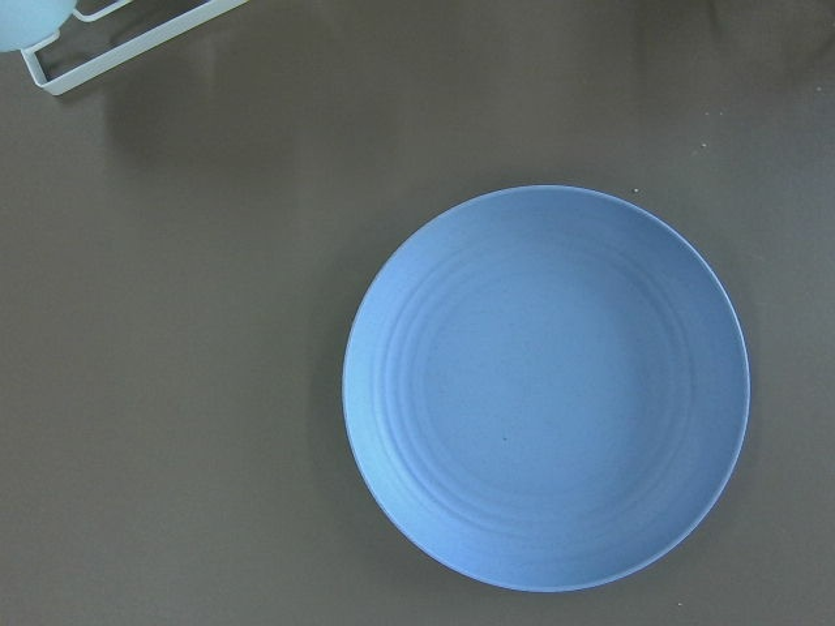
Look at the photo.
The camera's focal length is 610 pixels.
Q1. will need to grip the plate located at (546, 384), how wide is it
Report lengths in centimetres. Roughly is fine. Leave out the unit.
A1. 23

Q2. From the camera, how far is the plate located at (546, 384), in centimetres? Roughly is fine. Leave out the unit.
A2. 36

